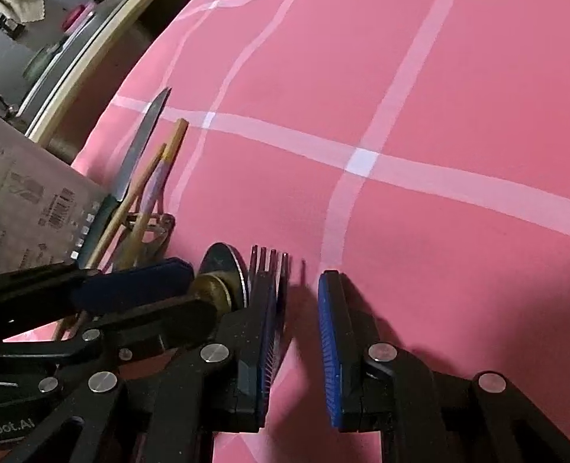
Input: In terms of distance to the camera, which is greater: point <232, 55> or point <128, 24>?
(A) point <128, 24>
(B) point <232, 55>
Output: A
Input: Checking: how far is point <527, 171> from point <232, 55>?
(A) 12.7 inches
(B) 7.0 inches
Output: B
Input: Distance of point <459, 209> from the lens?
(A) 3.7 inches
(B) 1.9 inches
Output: A
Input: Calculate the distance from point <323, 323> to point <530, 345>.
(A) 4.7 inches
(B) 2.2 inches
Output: B
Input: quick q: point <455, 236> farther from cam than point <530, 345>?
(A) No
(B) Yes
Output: B
